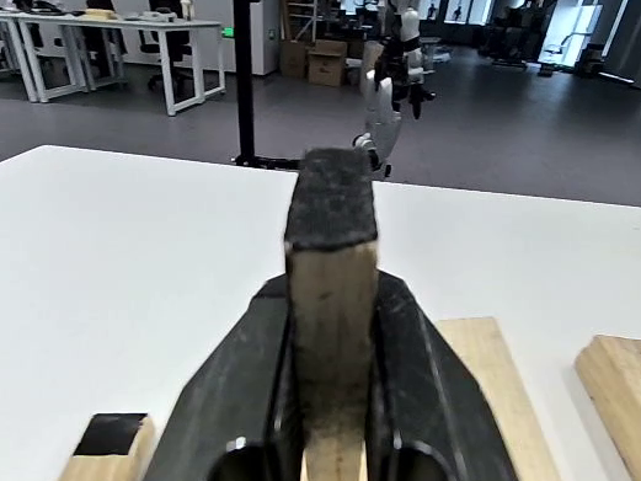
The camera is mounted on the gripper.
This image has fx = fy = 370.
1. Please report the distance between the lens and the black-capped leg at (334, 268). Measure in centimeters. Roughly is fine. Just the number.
6
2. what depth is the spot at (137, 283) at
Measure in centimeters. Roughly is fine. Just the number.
23
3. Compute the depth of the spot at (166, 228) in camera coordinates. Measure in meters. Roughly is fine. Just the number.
0.29
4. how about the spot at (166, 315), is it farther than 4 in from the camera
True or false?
True.
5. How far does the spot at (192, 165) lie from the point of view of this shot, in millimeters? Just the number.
390
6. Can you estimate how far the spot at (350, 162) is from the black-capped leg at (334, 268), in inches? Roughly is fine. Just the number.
1
